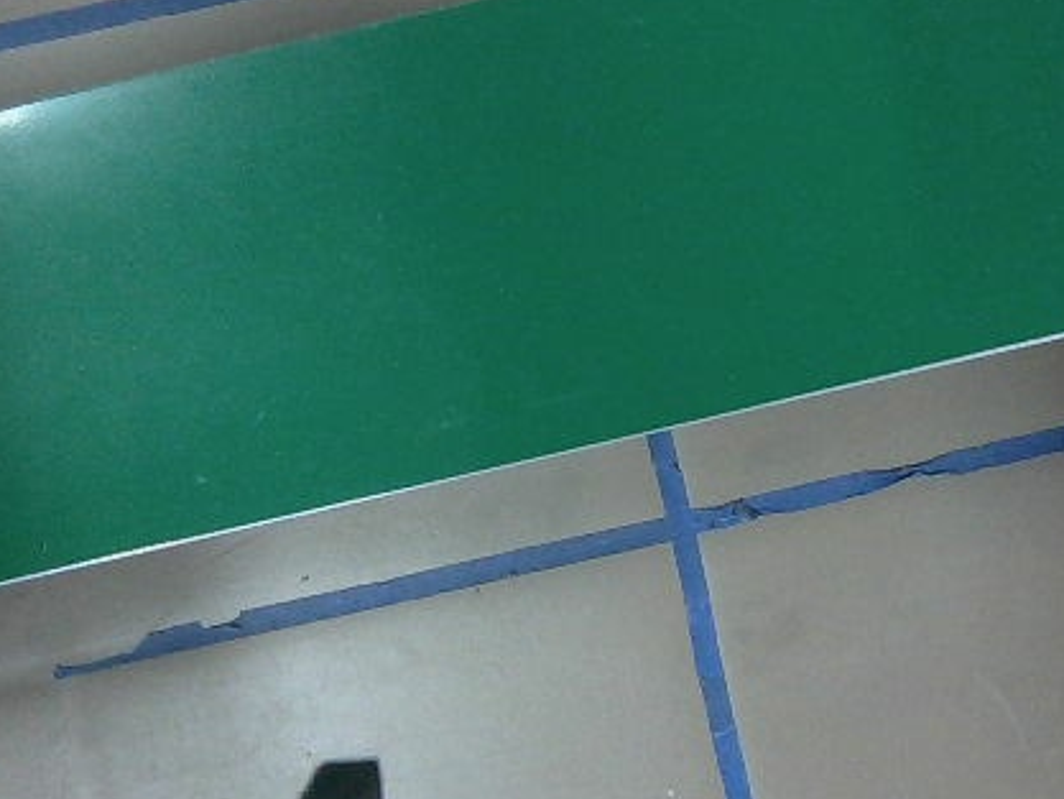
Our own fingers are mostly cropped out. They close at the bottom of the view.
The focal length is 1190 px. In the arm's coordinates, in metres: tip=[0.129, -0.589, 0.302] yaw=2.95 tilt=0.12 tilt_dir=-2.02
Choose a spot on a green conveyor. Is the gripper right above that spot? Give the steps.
Green conveyor: at (605, 208)
Where the gripper would land: (658, 504)
Offset right in the picture ≈ -0.018 m
Offset up in the picture ≈ 0.107 m
Picture right, in the arm's axes = (cos(yaw), sin(yaw)) = (cos(2.95), sin(2.95)) = (-0.982, 0.190)
Picture up, in the arm's axes = (-sin(yaw), cos(yaw)) = (-0.190, -0.982)
Move = offset right × picture right + offset up × picture up = -0.018 × (-0.982, 0.190) + 0.107 × (-0.190, -0.982) = (-0.003, -0.108) m
New position = tip + move = (0.129, -0.589) + (-0.003, -0.108) = (0.126, -0.697) m
Length of the move = √((-0.003)² + (-0.108)²) = 0.108 m
Lined up (within 0.02 m)? 0.108 ≥ 0.02, so no
